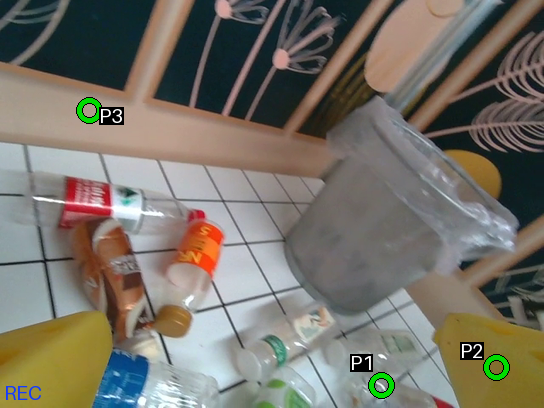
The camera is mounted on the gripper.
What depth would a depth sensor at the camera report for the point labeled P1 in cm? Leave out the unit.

52.2

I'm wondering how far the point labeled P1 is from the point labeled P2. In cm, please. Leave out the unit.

52.8

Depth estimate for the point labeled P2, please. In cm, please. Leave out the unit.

7.2

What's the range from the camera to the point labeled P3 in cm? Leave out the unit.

48.7

